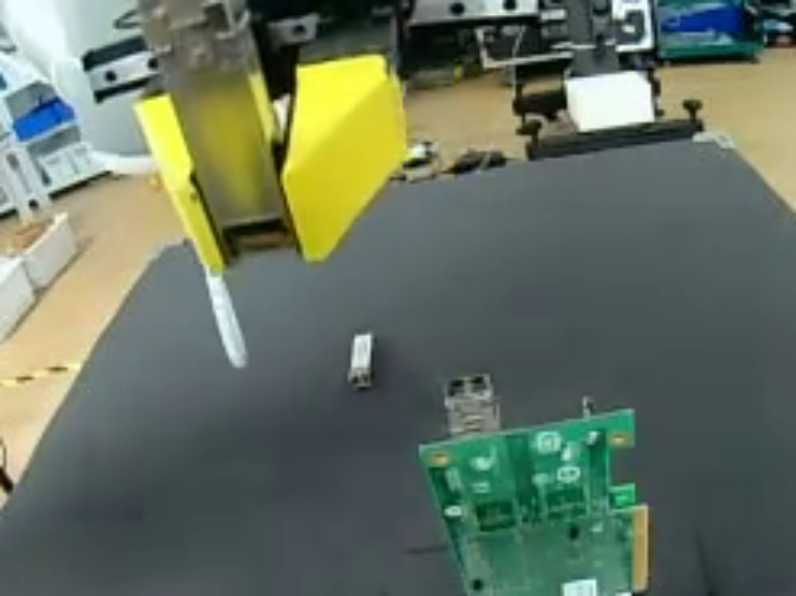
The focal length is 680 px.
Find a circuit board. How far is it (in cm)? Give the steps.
Pixel: (539, 517)
Endpoints: (451, 544), (636, 514)
Apparent span = √((636 - 451)² + (544 - 514)²) = 187 px
True span ≈ 6.4 cm
Distance from the camera = focal length × true span / apparent span = 680 × 6.4 / 187 = 23.3 cm
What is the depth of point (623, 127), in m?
2.212
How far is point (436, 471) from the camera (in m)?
0.207
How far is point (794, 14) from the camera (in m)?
3.225
